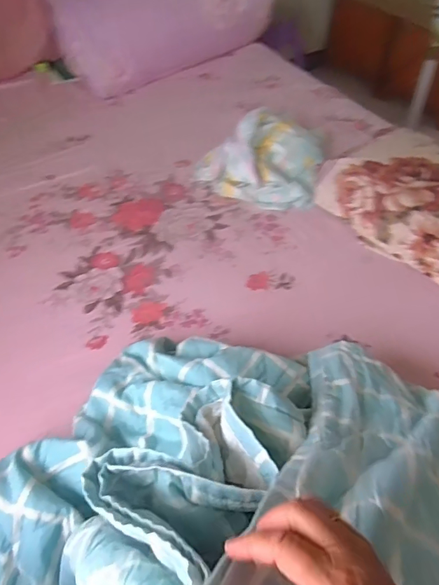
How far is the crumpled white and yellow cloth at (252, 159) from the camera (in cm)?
114.1
